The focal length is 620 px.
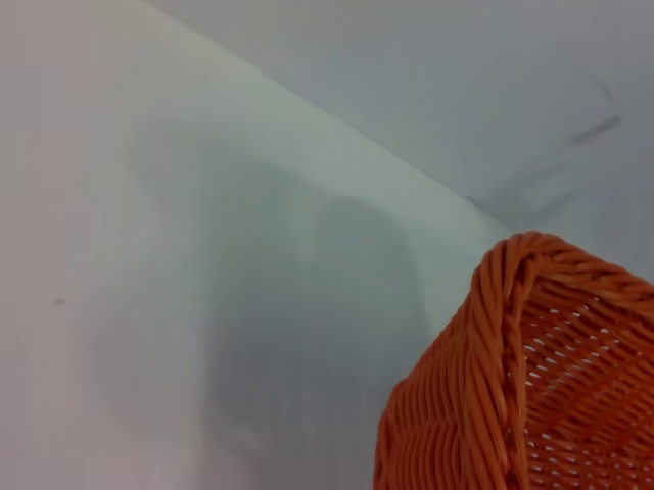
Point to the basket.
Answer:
(532, 388)

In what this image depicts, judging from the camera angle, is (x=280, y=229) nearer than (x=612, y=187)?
Yes

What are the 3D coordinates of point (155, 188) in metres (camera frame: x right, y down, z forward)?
(-0.086, -0.031, 0.327)

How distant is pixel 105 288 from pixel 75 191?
49 mm

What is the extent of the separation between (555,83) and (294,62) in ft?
0.664

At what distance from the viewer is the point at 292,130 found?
453mm

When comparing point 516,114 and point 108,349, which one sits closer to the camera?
point 108,349

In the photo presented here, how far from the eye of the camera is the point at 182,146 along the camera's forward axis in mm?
357

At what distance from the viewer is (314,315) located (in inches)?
14.83

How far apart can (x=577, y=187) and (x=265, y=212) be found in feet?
1.216

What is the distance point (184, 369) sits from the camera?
29.1cm

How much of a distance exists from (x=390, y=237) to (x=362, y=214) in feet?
0.112

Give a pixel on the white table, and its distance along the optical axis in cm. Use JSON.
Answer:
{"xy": [204, 255], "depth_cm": 33.2}

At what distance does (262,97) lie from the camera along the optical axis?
1.450 ft

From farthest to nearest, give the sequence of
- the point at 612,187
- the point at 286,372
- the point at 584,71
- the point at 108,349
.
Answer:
the point at 612,187
the point at 584,71
the point at 286,372
the point at 108,349

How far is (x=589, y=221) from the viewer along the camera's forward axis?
0.682 m

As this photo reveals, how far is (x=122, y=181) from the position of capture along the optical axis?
313 millimetres

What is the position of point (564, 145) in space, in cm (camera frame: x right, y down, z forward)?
(21.6, -9.1, 55.6)

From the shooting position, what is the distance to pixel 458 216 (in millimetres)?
607
